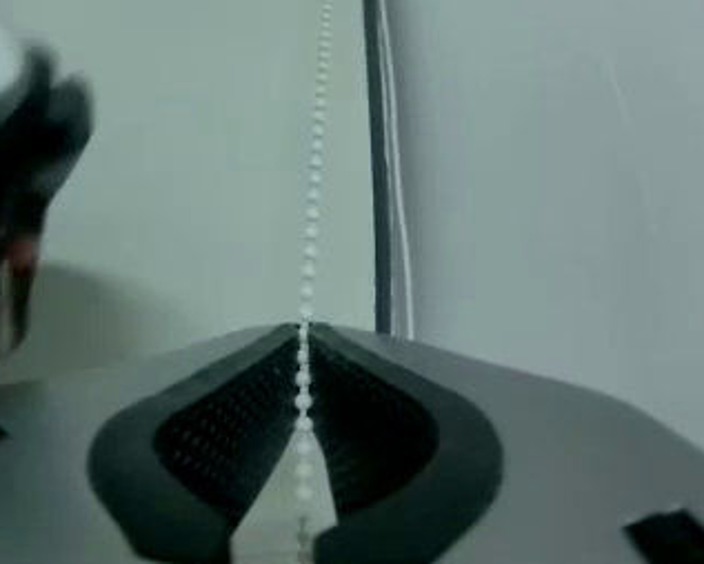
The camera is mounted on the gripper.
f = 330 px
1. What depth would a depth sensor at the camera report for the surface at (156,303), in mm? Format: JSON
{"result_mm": 170}
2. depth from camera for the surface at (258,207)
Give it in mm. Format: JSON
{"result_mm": 192}
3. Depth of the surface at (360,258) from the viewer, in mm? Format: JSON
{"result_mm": 221}
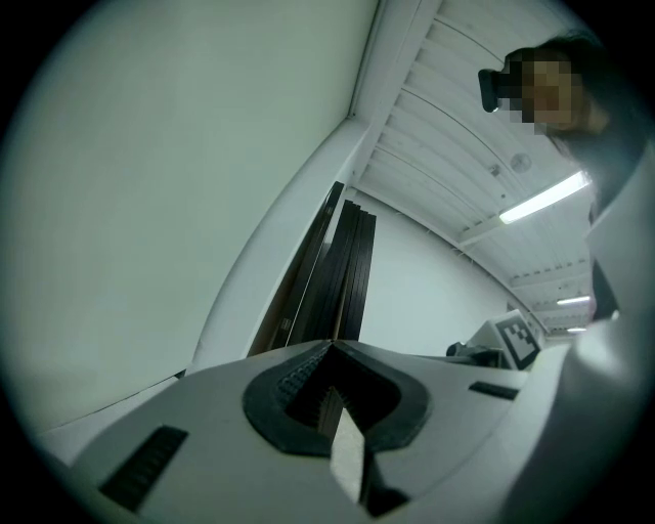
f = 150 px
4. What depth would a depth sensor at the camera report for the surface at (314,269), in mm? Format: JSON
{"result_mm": 902}
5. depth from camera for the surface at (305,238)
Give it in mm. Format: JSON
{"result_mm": 835}
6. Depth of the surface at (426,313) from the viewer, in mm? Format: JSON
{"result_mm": 1962}
